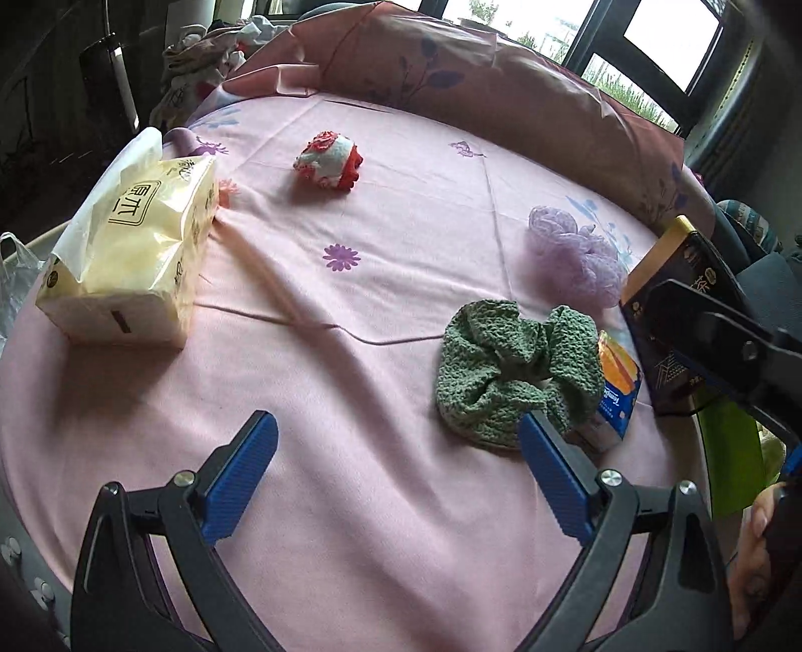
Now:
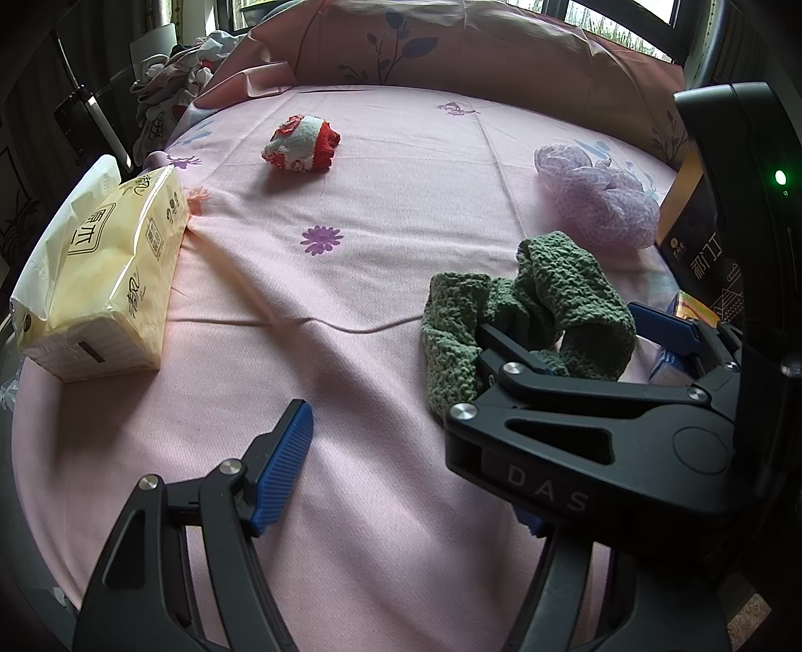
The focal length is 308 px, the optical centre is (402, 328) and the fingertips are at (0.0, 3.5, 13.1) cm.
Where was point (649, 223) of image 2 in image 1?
[615, 288]
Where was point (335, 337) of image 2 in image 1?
[353, 344]
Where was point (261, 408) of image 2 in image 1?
[282, 395]
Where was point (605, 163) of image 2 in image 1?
[589, 229]
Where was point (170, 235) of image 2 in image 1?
[204, 224]
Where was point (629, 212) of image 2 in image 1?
[600, 277]
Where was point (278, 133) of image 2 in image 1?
[313, 147]
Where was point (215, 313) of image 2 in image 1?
[241, 306]
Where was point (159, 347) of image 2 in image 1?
[187, 328]
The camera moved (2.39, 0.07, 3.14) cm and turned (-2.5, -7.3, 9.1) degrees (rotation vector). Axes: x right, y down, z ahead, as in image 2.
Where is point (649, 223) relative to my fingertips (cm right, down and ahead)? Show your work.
Same point in image 1: (615, 288)
Lens distortion: too large to triangulate
Estimated depth ≈ 15.5 cm
Right of the camera ≈ 17.4 cm
Down from the camera ≈ -7.4 cm
From the fingertips = (right, down, depth) - fingertips = (17.4, -7.4, 15.5) - (0.0, 3.5, 13.1) = (17.4, -10.9, 2.4) cm
Would closing now pinch that exact spot? no
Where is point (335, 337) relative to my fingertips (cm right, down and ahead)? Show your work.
Same point in image 1: (353, 344)
Lens distortion: small
Without the rotation = (353, 344) rotated by (2.5, 7.3, -9.1) degrees = (395, 335)
Disparity in x = 395 - 335 = 60 px
Pixels from centre = 395 - 402 = -7 px
Depth = (focal length * move right - pixels from centre * move ahead) / disparity = (308 * 2.39 - (-7) * 3.14) / 60 = (736.12 - (-21.98)) / 60 = 758.1 / 60 = 12.6 cm
Right of the camera = (x - centre x) * depth / focal length = (335 - 402) * 12.6 / 308 = -2.7 cm
Down from the camera = (y - centre y) * depth / focal length = (337 - 328) * 12.6 / 308 = 0.4 cm
From the fingertips = (right, down, depth) - fingertips = (-2.7, 0.4, 12.6) - (0.0, 3.5, 13.1) = (-2.7, -3.1, -0.5) cm
Would closing now pinch that exact spot? no
